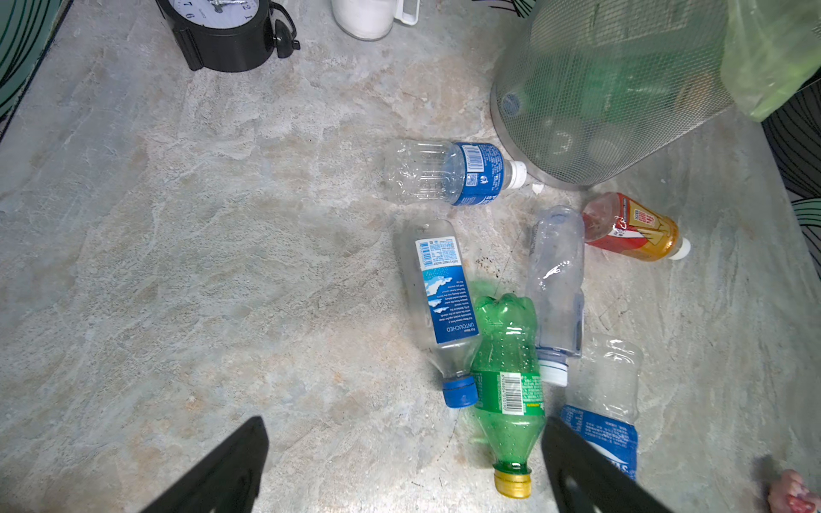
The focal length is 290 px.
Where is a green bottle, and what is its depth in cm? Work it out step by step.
Pixel: (506, 362)
Opposite edges: (478, 399), (541, 394)
Span in pixels = √((541 − 478)² + (399 − 394)²) = 63 px
True span ≈ 5.4 cm
Depth = focal length × true span ÷ span in pixels = 290 × 5.4 ÷ 63 = 24.9 cm
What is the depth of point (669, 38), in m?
0.229
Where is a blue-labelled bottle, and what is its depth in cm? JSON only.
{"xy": [460, 173], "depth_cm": 29.8}
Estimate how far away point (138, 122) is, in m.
0.286
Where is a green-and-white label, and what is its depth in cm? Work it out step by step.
Pixel: (509, 390)
Opposite edges: (478, 392), (542, 394)
Span in pixels = √((542 − 478)² + (394 − 392)²) = 64 px
True span ≈ 5.4 cm
Depth = focal length × true span ÷ span in pixels = 290 × 5.4 ÷ 64 = 24.5 cm
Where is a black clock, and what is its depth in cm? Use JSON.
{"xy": [226, 36], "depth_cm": 29.3}
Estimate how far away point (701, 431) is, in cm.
35.3
